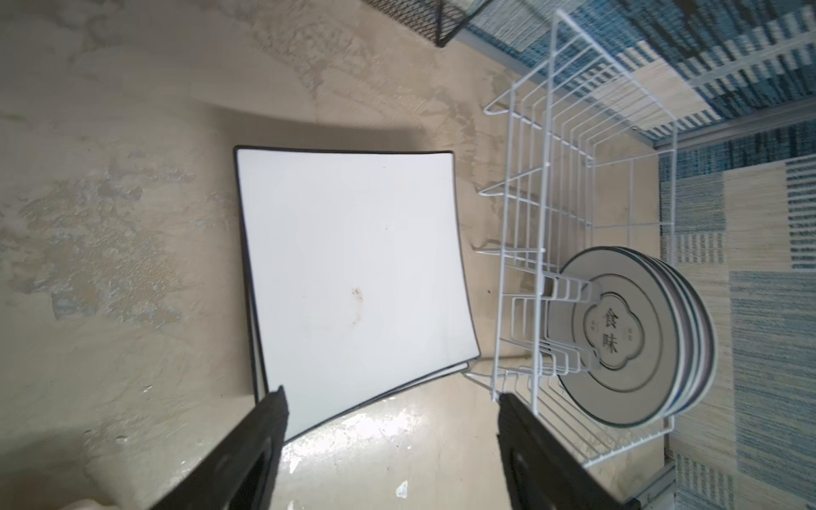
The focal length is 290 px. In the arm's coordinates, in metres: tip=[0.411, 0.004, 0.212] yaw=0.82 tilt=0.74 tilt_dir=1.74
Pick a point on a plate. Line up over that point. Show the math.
Plate: at (630, 326)
Going straight down, the gripper lands at: (294, 332)
Error right in the picture ≈ 0.362 m
Error up in the picture ≈ -0.016 m, ignoring height (the point only appears above the landing spot because of the viewpoint)
Picture right, in the arm's axes = (cos(yaw), sin(yaw)) = (cos(0.82), sin(0.82)) = (0.682, 0.731)
Picture up, in the arm's axes = (-sin(yaw), cos(yaw)) = (-0.731, 0.682)
Move = error right · picture right + error up · picture up = 0.362 · (0.682, 0.731) + (-0.016) · (-0.731, 0.682) = (0.259, 0.254) m
Goal = tip + move = (0.411, 0.004) + (0.259, 0.254) = (0.670, 0.258) m
Length of the move = √(0.259² + 0.254²) = 0.363 m
Lined up before the move (within 0.02 m)? 0.363 ≥ 0.02, so no
